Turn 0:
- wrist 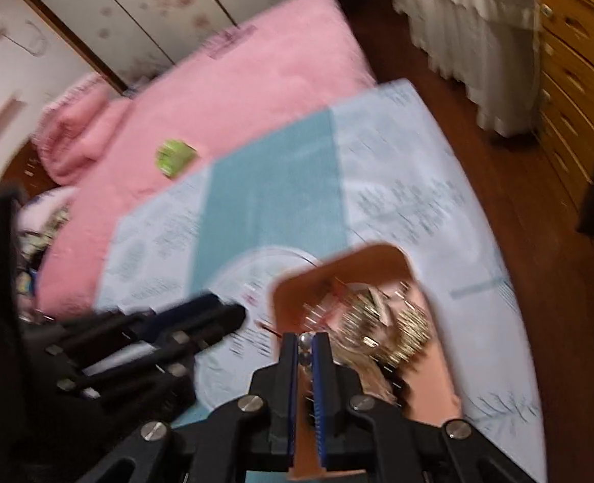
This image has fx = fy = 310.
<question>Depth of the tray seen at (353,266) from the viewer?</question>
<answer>around 274 mm</answer>
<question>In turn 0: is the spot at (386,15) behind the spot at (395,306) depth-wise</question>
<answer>yes</answer>
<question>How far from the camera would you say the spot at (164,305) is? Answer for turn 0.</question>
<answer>around 417 mm</answer>
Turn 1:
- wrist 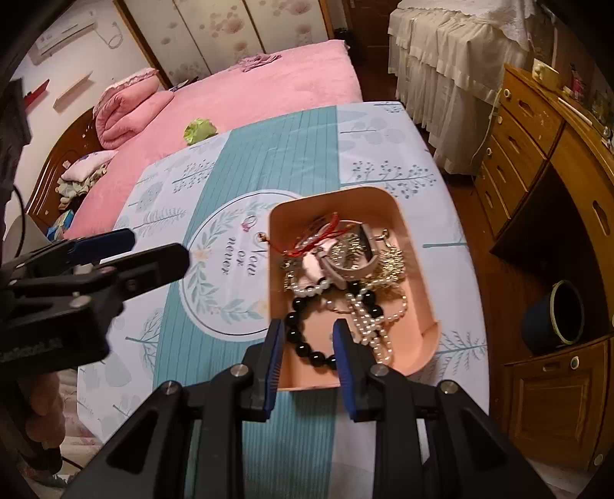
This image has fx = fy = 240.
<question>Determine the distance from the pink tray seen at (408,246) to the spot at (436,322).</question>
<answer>around 72 mm</answer>
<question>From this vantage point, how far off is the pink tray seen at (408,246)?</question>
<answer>around 194 mm</answer>
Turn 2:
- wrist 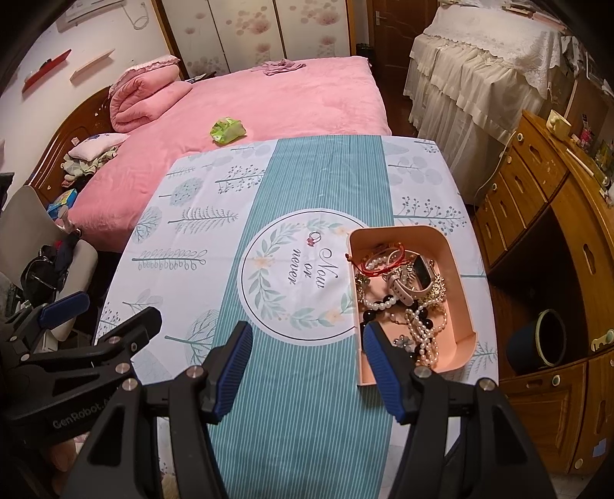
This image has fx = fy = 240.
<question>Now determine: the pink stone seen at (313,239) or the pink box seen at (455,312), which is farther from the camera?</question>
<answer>the pink stone</answer>
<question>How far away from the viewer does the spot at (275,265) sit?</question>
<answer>around 324 mm</answer>
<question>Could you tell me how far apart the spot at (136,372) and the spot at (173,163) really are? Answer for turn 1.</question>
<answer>around 453 mm</answer>
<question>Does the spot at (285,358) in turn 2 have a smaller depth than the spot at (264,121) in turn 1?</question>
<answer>yes</answer>
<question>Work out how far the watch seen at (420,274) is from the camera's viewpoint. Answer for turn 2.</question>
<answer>around 264 mm</answer>
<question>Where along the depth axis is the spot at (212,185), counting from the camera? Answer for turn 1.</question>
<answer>around 362 mm</answer>
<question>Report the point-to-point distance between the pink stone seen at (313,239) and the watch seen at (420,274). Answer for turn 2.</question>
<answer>around 157 mm</answer>
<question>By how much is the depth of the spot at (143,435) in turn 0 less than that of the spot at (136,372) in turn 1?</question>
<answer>179 mm</answer>
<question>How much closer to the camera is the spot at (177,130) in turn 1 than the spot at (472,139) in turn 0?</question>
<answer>181 mm</answer>
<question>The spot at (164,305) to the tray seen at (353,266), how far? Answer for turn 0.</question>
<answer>around 291 mm</answer>
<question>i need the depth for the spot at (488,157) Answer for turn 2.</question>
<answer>around 782 mm</answer>
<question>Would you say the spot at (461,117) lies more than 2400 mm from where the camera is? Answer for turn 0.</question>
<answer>no</answer>
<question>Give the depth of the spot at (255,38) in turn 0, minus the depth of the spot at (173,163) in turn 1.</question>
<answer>836 mm</answer>
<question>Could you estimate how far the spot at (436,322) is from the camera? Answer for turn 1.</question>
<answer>around 151 mm</answer>
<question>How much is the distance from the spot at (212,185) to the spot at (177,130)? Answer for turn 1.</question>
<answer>around 899 mm</answer>
